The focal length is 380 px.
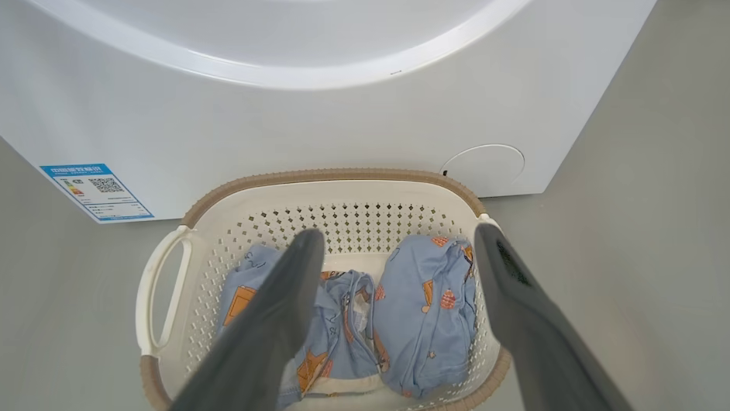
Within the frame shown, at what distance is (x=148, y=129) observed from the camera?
1.152 ft

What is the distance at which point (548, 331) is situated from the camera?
68 millimetres

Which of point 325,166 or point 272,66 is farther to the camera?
point 325,166

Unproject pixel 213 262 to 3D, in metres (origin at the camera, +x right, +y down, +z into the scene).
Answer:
(-0.142, 0.053, 0.383)

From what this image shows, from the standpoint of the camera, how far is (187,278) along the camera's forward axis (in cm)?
34.9

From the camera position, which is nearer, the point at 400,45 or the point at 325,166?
the point at 400,45

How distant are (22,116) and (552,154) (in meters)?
0.513

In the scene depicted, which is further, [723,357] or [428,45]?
[723,357]

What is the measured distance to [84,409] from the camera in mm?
399

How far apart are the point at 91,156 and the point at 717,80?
3.311 ft

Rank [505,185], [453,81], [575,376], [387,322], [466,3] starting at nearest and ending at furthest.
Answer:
[575,376] < [466,3] < [453,81] < [387,322] < [505,185]

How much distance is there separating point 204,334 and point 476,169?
323 mm

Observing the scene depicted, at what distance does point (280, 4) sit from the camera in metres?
0.275

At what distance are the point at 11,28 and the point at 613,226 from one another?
0.632 metres

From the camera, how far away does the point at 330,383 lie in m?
0.384

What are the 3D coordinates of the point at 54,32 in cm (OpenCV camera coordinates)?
(-21.4, -11.9, 26.7)

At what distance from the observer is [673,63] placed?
2.222 ft

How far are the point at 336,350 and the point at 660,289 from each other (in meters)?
0.390

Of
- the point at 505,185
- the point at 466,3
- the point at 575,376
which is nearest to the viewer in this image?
the point at 575,376

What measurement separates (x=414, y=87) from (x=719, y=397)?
1.486 feet

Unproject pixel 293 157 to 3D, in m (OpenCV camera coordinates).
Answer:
(-0.073, -0.049, 0.398)

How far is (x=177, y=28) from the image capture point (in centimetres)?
28.7

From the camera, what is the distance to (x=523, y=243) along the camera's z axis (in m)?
0.475
